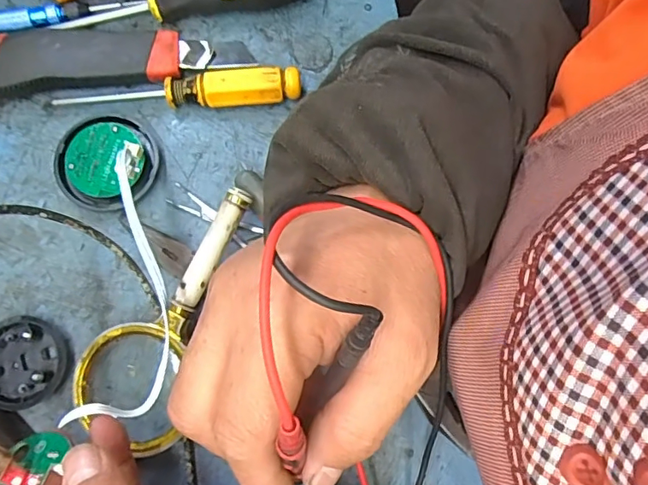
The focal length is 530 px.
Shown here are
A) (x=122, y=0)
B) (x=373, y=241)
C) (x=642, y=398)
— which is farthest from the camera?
(x=122, y=0)

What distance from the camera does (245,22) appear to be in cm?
33.7

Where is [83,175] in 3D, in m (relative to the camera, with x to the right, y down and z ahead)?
(-0.137, -0.038, 0.302)

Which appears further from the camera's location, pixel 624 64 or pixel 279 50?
pixel 279 50

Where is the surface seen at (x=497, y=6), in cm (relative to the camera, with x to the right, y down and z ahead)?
(8.8, -12.0, 26.9)

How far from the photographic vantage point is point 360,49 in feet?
0.933

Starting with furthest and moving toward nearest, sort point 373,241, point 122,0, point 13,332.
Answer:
point 122,0, point 13,332, point 373,241

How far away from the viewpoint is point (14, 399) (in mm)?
286

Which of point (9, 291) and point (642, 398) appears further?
point (9, 291)

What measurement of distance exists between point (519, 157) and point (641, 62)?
62 mm

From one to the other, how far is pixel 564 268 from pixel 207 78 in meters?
0.221

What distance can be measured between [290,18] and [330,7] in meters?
0.027

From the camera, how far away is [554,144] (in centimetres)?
22.2

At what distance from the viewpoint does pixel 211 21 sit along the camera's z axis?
337mm

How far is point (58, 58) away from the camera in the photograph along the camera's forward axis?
31.0cm

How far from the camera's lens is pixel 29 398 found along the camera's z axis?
28.6 centimetres

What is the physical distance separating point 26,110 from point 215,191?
12.7 centimetres

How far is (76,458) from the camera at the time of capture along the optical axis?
20.1 cm

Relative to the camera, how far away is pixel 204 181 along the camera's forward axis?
0.316 meters

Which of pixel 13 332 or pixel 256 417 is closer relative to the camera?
pixel 256 417

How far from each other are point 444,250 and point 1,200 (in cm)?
26.0

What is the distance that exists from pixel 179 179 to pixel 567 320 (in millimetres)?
230

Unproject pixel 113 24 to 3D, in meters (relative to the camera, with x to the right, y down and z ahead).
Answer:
(-0.133, -0.137, 0.334)
